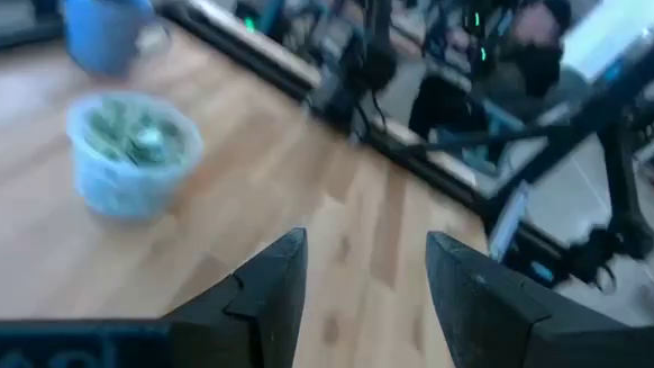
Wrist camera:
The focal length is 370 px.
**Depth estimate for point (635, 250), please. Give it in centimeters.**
Approx. 74.8 cm.

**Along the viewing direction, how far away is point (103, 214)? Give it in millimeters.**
Approx. 348 mm.

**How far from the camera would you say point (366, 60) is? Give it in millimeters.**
Approx. 616 mm.

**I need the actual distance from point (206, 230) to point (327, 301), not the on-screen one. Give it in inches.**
Approx. 6.1 in.

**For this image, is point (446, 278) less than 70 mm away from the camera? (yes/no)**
No.

